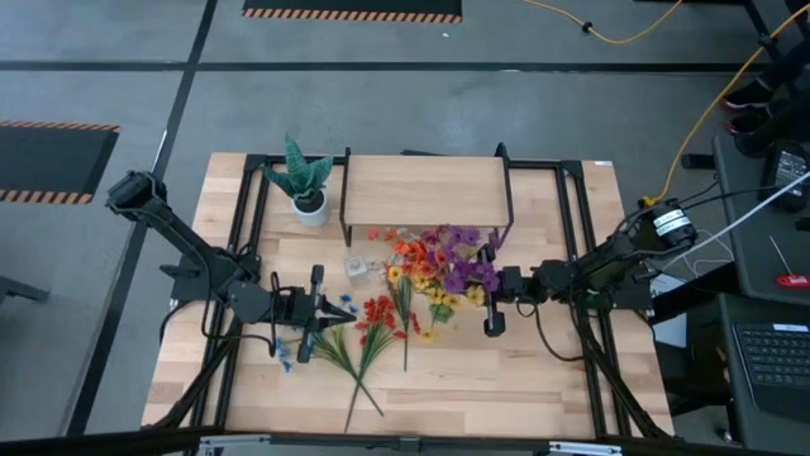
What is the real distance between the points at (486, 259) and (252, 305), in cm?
47.0
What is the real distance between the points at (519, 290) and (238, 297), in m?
0.50
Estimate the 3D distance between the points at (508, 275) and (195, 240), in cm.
57.9
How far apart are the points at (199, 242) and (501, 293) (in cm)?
57.9
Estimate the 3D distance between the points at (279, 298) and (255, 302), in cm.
8.6
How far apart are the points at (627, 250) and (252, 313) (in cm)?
64.7
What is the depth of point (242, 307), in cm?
66.0
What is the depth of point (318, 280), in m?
0.76
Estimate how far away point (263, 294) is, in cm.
67.1
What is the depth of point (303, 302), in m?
0.70
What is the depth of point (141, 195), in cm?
74.1
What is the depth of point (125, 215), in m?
0.71
